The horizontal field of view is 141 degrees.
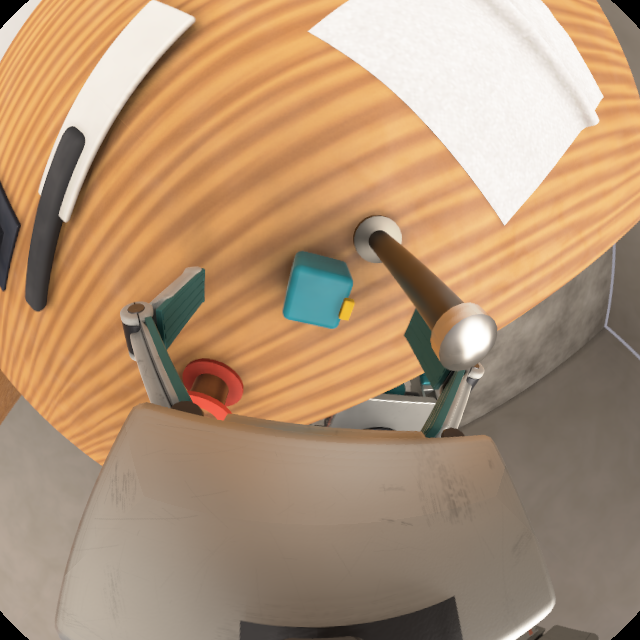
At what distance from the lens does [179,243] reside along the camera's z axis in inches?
7.05

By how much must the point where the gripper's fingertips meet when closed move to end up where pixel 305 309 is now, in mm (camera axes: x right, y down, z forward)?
(-3, 5, -3)

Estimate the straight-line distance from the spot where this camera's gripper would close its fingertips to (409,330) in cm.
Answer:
7.2

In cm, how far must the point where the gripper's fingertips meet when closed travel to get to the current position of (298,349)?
7.5

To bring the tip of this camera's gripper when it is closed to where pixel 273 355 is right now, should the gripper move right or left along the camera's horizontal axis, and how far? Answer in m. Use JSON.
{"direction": "left", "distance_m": 0.037}

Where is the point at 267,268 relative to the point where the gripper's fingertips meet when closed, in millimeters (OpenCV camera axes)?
(-34, -28, 22)

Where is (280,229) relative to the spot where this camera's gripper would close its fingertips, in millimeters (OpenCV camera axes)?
(-23, -54, 7)

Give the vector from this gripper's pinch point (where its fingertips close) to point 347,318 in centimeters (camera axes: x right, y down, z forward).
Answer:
(2.4, 1.1, -0.3)

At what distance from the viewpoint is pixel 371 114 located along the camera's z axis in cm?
13.6

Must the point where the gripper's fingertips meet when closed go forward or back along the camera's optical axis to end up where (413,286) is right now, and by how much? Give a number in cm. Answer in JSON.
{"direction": "back", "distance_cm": 7.1}

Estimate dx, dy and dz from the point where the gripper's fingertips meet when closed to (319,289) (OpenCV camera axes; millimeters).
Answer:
(6, -7, -10)

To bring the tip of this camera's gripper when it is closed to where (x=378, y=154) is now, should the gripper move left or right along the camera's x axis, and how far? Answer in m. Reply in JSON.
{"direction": "right", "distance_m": 0.046}

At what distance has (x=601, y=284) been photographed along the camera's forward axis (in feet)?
3.54

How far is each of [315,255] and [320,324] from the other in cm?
4.9

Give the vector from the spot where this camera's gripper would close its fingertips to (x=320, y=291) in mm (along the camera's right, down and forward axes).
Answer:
(6, -6, -10)

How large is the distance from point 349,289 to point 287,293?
0.04m

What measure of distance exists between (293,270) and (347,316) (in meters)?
0.04

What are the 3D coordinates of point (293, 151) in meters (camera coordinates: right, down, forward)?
(-0.018, -0.114, 0.150)

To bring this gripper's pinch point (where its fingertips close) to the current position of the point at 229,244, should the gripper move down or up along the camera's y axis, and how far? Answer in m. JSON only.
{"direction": "up", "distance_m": 0.045}

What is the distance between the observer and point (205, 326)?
21.9 centimetres
